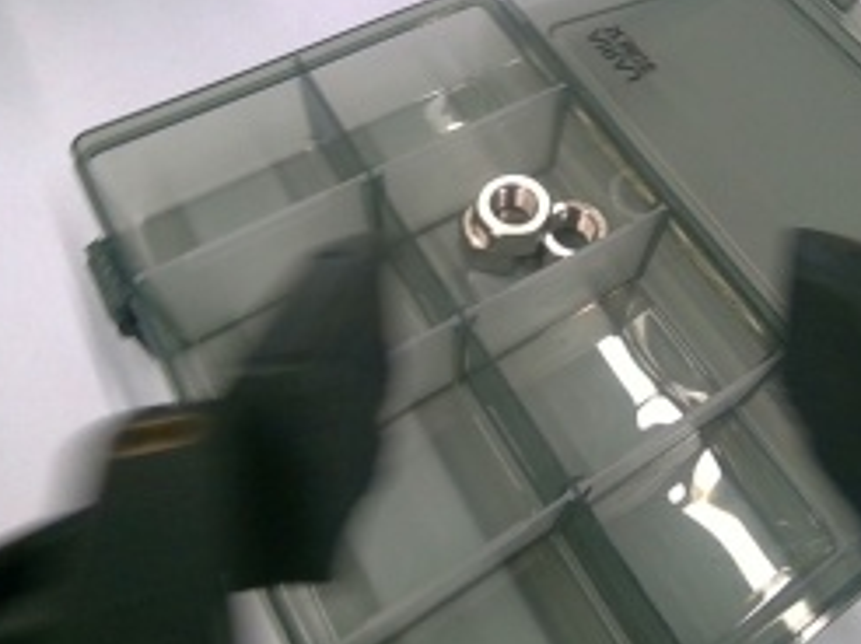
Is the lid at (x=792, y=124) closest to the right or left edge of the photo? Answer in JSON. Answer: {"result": "right"}
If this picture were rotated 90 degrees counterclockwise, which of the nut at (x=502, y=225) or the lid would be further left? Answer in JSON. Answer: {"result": "the lid"}
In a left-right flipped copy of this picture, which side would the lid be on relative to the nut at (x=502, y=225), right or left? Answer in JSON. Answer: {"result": "left"}
